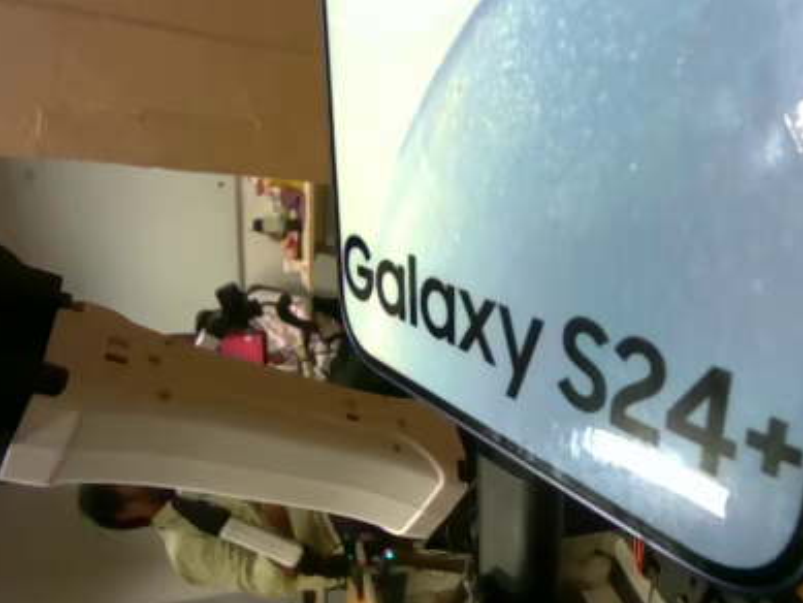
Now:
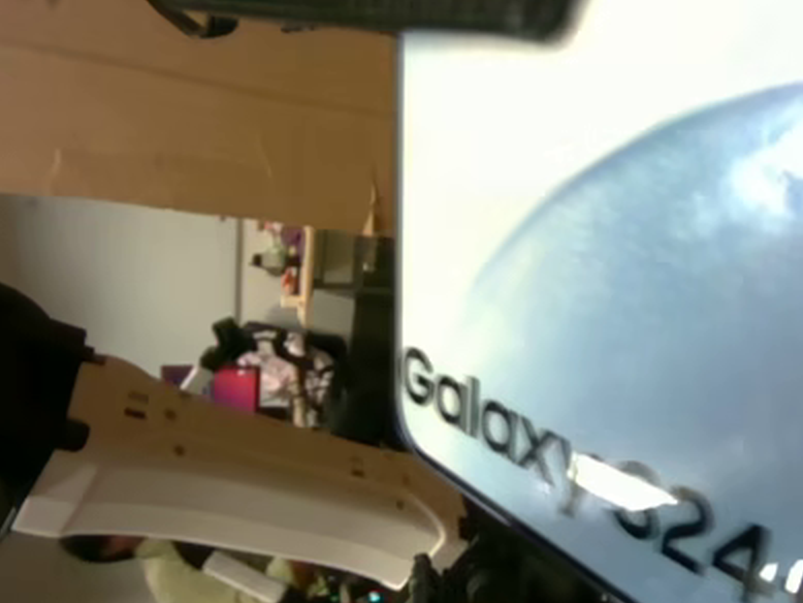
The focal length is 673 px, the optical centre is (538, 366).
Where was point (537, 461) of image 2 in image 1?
[478, 339]
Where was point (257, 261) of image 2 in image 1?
[257, 226]
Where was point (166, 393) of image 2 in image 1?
[149, 339]
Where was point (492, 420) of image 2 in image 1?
[431, 301]
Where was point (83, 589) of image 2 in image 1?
[109, 556]
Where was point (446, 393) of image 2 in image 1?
[386, 280]
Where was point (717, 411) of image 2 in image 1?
[680, 241]
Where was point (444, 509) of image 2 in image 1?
[442, 451]
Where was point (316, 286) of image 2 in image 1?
[319, 249]
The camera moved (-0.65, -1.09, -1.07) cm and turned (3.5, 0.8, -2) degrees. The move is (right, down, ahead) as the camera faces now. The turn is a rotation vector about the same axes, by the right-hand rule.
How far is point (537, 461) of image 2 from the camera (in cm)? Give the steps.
In image 1: (478, 339)
Lens distortion: small
Corrected for the turn = (478, 339) rotated by (-3.5, -0.8, 2) degrees = (469, 378)
Disparity in y = 378 - 461 = -83 px
Pixels from centre = 378 - 366 = 12 px
Depth = (focal length · move down - pixels from centre · move ahead) / disparity = (673 · (-1.09) - 12 · (-1.07)) / (-83) = (-733.57 - (-12.84)) / (-83) = -720.73 / (-83) = 8.7 cm
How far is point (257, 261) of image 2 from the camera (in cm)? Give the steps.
In image 1: (257, 226)
Lens distortion: small
Corrected for the turn = (257, 226) rotated by (-3.5, -0.8, 2) degrees = (253, 258)
Disparity in x = 253 - 257 = -4 px, too small to triangulate
Estimated depth ≈ 370.4 cm
